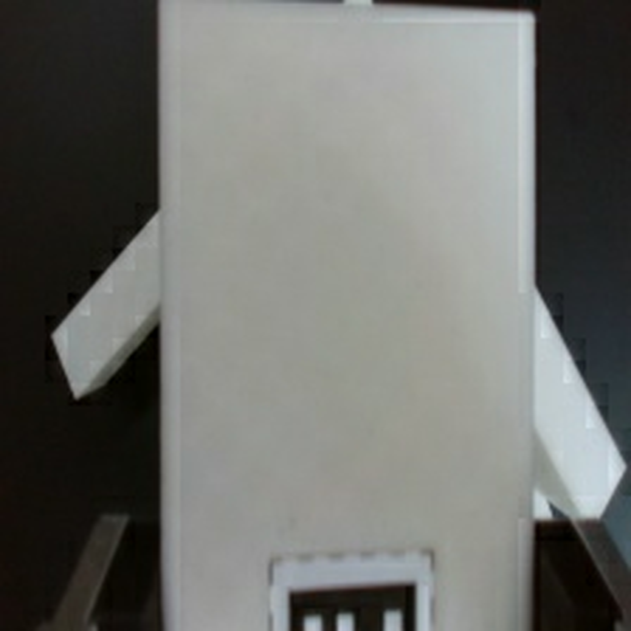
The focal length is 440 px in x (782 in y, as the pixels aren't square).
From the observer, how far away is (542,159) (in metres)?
0.23

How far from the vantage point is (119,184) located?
0.770 ft

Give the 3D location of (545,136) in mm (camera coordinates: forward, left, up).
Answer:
(235, -118, 51)

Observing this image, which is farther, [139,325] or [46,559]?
[46,559]

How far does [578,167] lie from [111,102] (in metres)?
0.25

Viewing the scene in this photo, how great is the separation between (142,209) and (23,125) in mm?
67

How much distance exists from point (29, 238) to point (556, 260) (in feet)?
0.91

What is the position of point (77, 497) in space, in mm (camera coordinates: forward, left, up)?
(239, 130, -56)

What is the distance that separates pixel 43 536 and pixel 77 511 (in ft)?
0.07

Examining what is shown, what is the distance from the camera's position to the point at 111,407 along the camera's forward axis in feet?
0.78

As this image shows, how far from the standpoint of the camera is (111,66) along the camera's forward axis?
0.764ft

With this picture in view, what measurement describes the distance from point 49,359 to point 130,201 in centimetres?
6.4

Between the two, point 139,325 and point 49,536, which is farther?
point 49,536

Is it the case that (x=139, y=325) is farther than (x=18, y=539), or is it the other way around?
(x=18, y=539)

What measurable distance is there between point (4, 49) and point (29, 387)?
10.1 centimetres

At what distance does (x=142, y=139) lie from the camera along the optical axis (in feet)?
0.77

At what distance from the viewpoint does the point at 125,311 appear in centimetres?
20.5

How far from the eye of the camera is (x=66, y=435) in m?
0.24

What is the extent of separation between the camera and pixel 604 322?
23.7 cm

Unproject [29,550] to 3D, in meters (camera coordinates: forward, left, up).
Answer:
(0.240, 0.156, -0.073)

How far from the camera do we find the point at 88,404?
23.8cm
